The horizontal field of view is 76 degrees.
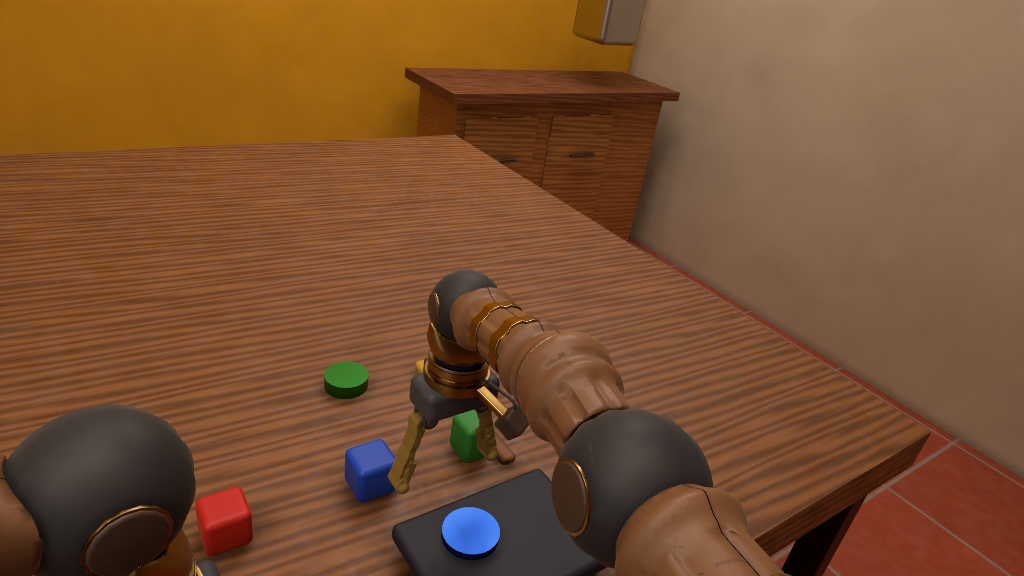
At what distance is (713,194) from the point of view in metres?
3.284

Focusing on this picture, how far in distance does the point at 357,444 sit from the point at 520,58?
2.617 meters

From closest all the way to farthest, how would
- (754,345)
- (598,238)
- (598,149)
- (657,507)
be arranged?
(657,507)
(754,345)
(598,238)
(598,149)

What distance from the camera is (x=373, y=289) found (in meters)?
1.313

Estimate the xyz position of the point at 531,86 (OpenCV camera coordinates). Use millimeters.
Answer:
(83, -857, 2797)

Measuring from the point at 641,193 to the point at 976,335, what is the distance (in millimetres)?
1751

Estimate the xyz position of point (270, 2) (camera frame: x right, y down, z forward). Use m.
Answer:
(-0.898, -1.062, 2.447)

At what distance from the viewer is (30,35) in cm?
210.4

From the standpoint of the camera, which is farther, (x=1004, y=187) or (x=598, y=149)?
(x=598, y=149)

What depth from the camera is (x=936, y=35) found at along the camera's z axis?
7.764 feet

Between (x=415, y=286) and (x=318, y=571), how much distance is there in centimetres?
68.3

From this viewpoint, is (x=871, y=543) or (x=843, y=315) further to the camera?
(x=843, y=315)

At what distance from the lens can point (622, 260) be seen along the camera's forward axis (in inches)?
63.10

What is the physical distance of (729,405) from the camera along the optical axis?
3.744 feet

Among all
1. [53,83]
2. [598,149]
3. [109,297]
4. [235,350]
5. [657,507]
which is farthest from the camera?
[598,149]

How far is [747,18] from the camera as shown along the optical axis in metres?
2.970

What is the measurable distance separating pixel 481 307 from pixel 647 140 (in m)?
2.881

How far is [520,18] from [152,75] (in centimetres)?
158.7

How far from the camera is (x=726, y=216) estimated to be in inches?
127.64

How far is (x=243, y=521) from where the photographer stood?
0.740m

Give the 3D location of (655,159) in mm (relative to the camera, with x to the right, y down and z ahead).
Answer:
(777, -695, 3560)

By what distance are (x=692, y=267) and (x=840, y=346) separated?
33.63 inches

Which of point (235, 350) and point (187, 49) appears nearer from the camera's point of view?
point (235, 350)
